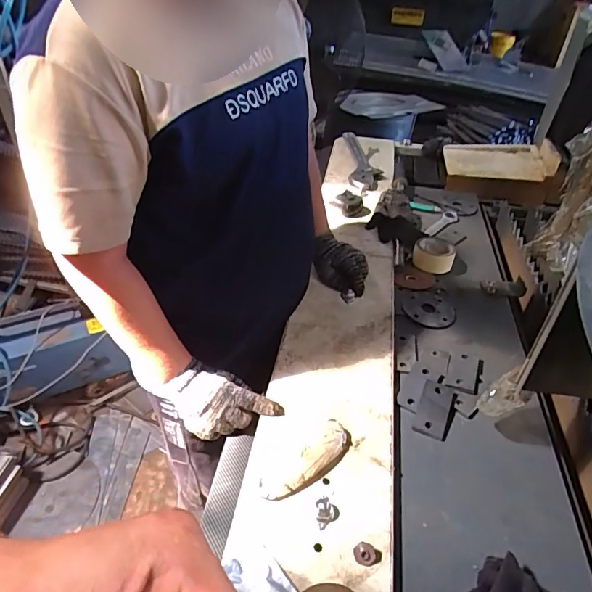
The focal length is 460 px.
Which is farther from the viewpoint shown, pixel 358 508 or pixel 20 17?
pixel 20 17

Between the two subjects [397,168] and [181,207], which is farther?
[397,168]

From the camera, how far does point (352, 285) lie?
972 mm

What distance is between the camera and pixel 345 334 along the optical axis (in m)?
0.897

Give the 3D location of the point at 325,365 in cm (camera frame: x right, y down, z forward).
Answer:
(5.2, 12.4, 83.0)

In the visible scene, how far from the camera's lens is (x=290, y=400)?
75.5 centimetres

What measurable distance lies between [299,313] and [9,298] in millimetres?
1741

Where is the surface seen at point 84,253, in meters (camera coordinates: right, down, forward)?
(-0.275, -0.055, 0.603)

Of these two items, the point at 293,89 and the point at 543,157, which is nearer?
the point at 293,89

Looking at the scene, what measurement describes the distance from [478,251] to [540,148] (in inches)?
22.83

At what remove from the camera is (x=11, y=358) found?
1.644 metres

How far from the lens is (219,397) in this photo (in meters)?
0.729

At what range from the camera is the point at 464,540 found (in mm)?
622

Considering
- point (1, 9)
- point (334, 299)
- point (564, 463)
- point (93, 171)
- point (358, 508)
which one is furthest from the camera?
point (1, 9)

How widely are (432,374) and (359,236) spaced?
18.27 inches

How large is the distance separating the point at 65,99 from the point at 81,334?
139.2 centimetres

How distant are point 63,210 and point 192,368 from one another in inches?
12.23

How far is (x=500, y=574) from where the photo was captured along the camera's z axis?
0.556 metres

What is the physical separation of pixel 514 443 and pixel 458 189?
93.8 cm

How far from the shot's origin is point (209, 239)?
2.246 ft

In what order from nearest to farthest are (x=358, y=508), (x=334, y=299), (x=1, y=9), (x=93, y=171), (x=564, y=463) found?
(x=93, y=171) → (x=358, y=508) → (x=564, y=463) → (x=334, y=299) → (x=1, y=9)

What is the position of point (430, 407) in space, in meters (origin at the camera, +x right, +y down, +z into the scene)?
(0.225, 0.186, 0.777)

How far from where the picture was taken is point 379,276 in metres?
1.041
